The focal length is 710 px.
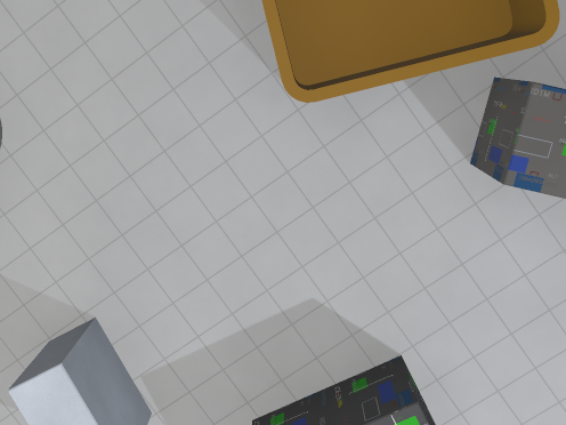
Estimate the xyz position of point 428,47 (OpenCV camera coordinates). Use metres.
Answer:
(0.096, -0.109, 0.473)

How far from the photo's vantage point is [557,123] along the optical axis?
1.334ft

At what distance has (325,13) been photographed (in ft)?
1.537

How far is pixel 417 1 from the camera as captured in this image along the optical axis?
1.530ft

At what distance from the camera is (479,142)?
18.86 inches

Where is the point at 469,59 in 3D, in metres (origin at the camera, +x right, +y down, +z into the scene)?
(0.107, -0.088, 0.413)

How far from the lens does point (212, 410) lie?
535mm

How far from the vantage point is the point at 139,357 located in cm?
52.7

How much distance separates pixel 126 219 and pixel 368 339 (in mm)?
192

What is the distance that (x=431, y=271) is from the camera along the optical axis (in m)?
0.509

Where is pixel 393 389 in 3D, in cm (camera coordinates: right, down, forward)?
(7.2, 11.5, 48.4)

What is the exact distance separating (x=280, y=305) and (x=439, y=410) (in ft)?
0.453

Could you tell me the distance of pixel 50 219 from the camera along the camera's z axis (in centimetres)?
50.5

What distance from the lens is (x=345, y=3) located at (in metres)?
0.467
